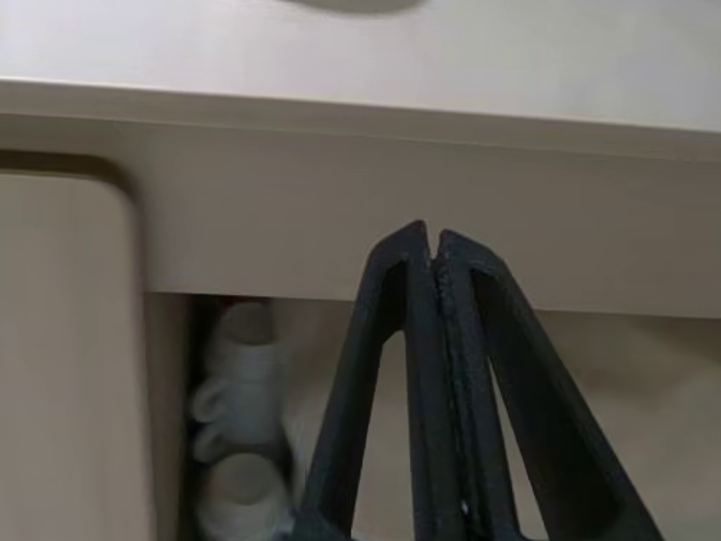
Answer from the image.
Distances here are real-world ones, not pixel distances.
the spot at <636, 72> / the spot at <46, 262> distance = 0.26 m
measured distance the spot at <613, 134> to the spot at <228, 130> = 0.15 m
the spot at <636, 72> depth from viewpoint = 0.40 m
the spot at <228, 130> depth (from camera) = 0.36 m
depth order the spot at <48, 130> vs the spot at <262, 455> - farther = The spot at <262, 455>
the spot at <613, 134> or the spot at <242, 430> farther away = The spot at <242, 430>
